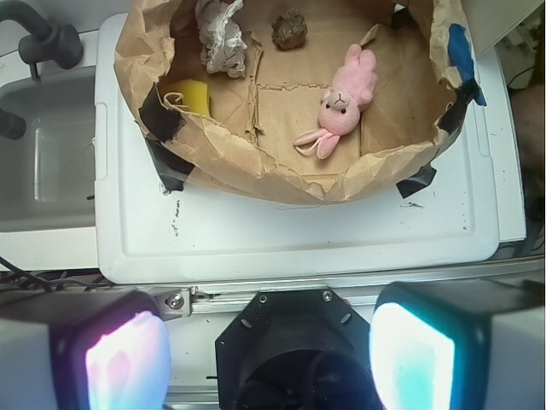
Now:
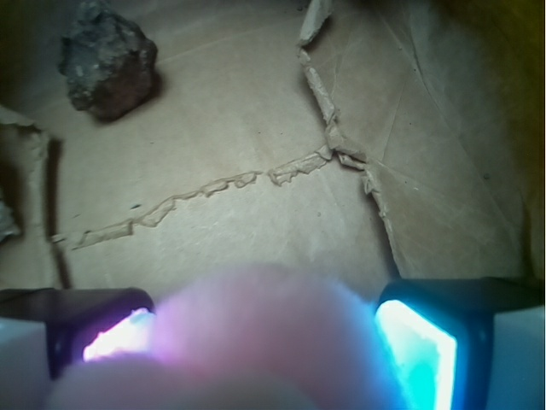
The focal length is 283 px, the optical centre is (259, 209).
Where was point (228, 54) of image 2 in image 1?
[332, 39]
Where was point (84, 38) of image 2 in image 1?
[289, 20]
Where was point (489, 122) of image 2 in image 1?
[422, 97]
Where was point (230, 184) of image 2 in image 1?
[318, 86]
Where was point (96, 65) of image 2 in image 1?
[290, 31]
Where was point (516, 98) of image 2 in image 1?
[435, 89]
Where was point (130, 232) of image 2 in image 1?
[281, 90]
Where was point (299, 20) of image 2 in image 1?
[363, 35]
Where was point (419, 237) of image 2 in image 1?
[375, 126]
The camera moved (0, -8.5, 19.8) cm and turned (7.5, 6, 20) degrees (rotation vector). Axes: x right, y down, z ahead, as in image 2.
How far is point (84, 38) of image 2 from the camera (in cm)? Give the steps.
In image 1: (289, 20)
Lens distortion: too large to triangulate
Depth by eye ≈ 8.6 cm
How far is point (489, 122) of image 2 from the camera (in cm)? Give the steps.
In image 1: (422, 97)
Lens distortion: too large to triangulate
Depth by eye ≈ 10.6 cm
